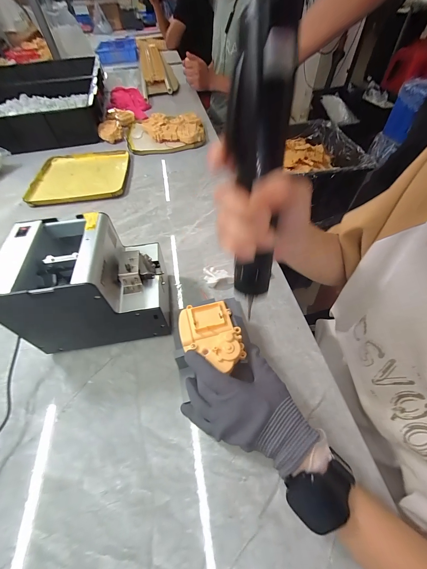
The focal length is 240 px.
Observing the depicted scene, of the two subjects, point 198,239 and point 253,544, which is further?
point 198,239

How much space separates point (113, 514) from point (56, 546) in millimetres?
56

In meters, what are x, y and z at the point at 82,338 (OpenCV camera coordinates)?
(-0.186, 0.077, 0.340)

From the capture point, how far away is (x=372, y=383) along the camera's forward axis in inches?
11.99

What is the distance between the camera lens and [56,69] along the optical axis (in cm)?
114.3

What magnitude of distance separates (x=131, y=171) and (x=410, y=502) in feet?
2.621

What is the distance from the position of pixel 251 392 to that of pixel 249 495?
108mm

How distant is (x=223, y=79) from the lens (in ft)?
3.236

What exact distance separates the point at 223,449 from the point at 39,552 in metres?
0.200

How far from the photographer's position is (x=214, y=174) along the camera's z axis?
2.084 feet

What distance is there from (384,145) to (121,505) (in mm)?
1836

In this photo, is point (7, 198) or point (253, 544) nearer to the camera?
point (253, 544)

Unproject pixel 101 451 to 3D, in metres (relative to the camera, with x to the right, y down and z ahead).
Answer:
(-0.131, 0.196, 0.279)

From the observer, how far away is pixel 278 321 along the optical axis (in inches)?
14.74

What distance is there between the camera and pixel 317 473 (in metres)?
0.213

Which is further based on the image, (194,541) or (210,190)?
(210,190)

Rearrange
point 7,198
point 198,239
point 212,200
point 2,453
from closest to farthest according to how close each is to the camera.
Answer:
point 2,453
point 198,239
point 212,200
point 7,198

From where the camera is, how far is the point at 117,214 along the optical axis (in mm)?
560

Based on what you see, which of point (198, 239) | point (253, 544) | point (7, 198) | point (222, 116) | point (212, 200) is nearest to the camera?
point (253, 544)

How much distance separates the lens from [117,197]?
0.592 meters

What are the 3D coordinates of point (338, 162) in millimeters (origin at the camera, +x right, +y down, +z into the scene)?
(462, -454, 885)

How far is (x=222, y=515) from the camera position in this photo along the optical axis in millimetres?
244

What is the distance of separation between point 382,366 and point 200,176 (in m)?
0.573
